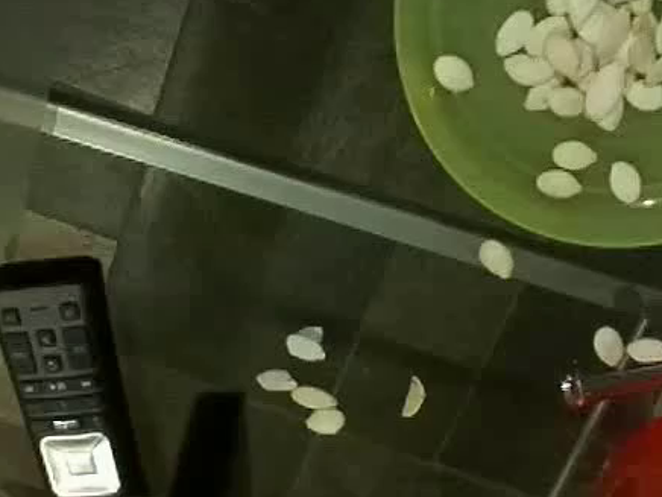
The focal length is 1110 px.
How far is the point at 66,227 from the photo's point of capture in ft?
1.626

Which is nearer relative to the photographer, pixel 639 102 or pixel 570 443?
pixel 639 102

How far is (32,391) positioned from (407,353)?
16.9cm

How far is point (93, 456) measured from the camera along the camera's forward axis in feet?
1.658

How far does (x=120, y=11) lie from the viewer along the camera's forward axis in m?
0.454

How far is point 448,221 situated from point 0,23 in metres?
0.203

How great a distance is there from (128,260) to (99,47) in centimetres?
9.6

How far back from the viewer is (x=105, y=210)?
49.1cm

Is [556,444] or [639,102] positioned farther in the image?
[556,444]

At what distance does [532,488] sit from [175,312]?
0.192m

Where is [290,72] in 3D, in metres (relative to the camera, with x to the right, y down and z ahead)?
(-0.016, -0.072, 0.461)

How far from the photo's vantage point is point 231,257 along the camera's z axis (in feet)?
1.630

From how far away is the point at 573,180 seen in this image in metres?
0.460

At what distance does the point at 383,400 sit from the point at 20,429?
17.7 cm

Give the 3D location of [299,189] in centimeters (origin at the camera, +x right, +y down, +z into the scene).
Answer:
(-1.3, -2.5, 48.2)

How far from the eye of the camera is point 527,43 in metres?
0.438

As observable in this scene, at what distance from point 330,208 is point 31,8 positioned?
0.483 ft

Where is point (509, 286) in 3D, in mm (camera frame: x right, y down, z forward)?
(79, 17, 493)

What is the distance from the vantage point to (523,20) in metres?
0.435

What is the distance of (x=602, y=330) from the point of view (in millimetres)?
496
